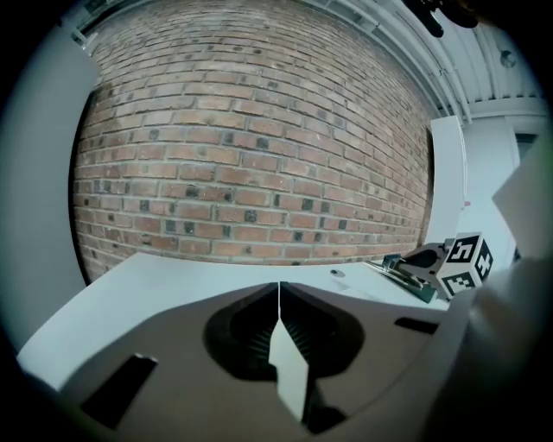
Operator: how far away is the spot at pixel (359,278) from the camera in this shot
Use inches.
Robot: Roughly 16.0in
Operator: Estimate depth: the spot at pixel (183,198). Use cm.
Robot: Roughly 34.7cm
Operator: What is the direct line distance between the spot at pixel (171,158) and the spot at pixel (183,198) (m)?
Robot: Roughly 0.134m
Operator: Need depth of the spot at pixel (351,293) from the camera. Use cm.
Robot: Roughly 32.1cm
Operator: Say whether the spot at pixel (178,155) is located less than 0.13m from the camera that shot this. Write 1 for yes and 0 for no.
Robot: 0
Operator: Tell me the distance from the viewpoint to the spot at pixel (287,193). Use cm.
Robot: Roughly 42.6cm
